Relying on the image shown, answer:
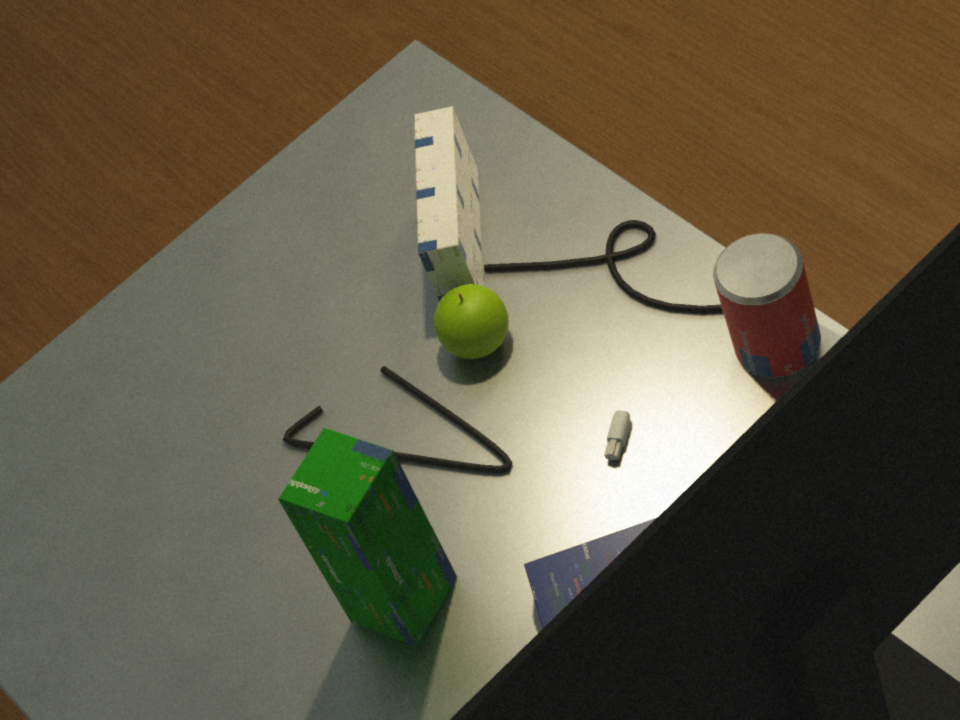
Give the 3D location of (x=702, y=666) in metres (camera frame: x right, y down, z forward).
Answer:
(0.142, 0.196, 1.517)

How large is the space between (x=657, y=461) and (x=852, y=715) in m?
0.394

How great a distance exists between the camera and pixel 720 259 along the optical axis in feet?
6.410

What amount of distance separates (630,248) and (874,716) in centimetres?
58.9

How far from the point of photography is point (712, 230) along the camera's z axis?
2955 mm

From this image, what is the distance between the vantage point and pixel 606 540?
1.907 m

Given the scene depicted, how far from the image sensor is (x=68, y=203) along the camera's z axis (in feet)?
10.761

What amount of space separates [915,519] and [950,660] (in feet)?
0.754

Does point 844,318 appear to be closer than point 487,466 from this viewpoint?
No

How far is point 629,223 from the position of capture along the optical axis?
7.021 feet

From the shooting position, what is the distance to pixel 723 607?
149.7 cm

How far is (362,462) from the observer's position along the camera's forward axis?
182.3cm

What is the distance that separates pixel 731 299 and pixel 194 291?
1.850 ft

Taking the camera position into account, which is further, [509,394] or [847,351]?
[509,394]

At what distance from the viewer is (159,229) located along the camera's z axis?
320.5cm

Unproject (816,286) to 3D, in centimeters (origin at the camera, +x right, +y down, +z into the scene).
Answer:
(40.5, -8.8, 286.1)

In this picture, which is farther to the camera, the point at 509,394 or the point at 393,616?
the point at 509,394
